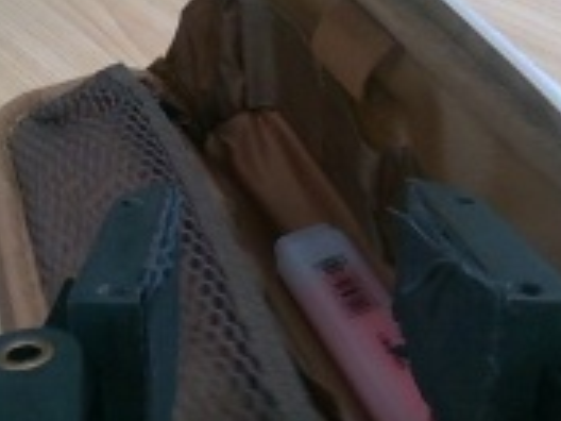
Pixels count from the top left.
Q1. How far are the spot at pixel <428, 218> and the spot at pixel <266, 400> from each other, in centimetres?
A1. It's about 7.0 centimetres.

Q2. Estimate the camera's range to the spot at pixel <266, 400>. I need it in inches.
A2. Its depth is about 5.8 inches.

